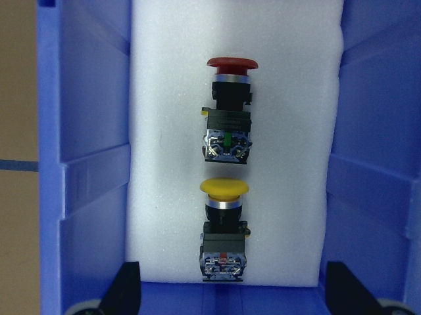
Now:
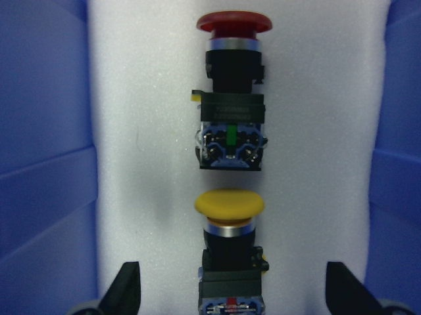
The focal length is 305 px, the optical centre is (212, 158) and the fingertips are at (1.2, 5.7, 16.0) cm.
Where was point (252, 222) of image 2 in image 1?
[240, 200]
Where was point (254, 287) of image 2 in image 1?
[239, 246]
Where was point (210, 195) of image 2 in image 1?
[211, 180]
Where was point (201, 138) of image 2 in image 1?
[207, 140]
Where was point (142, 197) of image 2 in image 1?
[162, 181]
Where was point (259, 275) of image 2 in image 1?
[243, 238]
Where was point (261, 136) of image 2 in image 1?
[248, 140]
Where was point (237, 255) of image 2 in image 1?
[228, 222]
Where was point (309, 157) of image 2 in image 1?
[283, 158]
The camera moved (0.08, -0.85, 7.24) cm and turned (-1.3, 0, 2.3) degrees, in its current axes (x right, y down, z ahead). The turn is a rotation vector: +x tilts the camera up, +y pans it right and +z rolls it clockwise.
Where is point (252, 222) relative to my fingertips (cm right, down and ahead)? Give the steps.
Match in image 1: (240, 200)
Lens distortion: small
Without the rotation = (240, 200) rotated by (1.3, 0, -2.3) degrees = (241, 192)
Disparity in y = 192 − 222 = -30 px
Pixels from centre = 192 − 158 = 34 px
Depth = (focal length × move down − pixels from centre × move ahead) / disparity = (305 × (-0.85) − 34 × 7.24) / (-30) = (-259.25 − 246.16) / (-30) = -505.41 / (-30) = 16.8 cm
Right of the camera = (x − centre x) × depth / focal length = (252 − 212) × 16.8 / 305 = 2.2 cm
Down from the camera = (y − centre y) × depth / focal length = (222 − 158) × 16.8 / 305 = 3.5 cm
From the fingertips = (right, down, depth) − fingertips = (2.2, 3.5, 16.8) − (1.2, 5.7, 16.0) = (1.0, -2.2, 0.8) cm
Between the fingers? no
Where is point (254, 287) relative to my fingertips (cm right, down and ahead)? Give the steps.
Match in image 1: (239, 246)
Lens distortion: small
Without the rotation = (239, 246) rotated by (1.3, 0, -2.3) degrees = (242, 237)
Disparity in y = 237 − 287 = -50 px
Pixels from centre = 237 − 158 = 79 px
Depth = (focal length × move down − pixels from centre × move ahead) / disparity = (305 × (-0.85) − 79 × 7.24) / (-50) = (-259.25 − 571.96) / (-50) = -831.21 / (-50) = 16.6 cm
Right of the camera = (x − centre x) × depth / focal length = (254 − 212) × 16.6 / 305 = 2.3 cm
Down from the camera = (y − centre y) × depth / focal length = (287 − 158) × 16.6 / 305 = 7.0 cm
From the fingertips = (right, down, depth) − fingertips = (2.3, 7.0, 16.6) − (1.2, 5.7, 16.0) = (1.1, 1.3, 0.6) cm
Between the fingers? maybe
